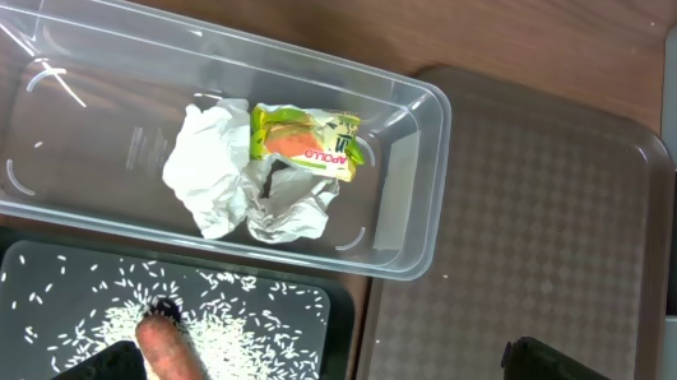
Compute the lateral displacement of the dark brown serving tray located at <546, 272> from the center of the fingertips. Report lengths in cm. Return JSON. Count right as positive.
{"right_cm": 21.4}

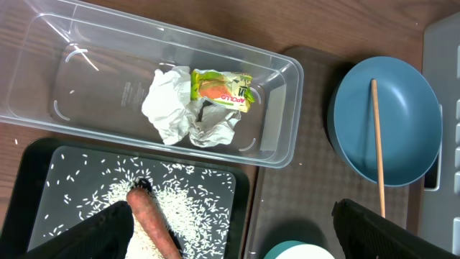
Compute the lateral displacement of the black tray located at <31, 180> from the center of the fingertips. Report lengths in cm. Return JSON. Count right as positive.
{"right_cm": -24.6}

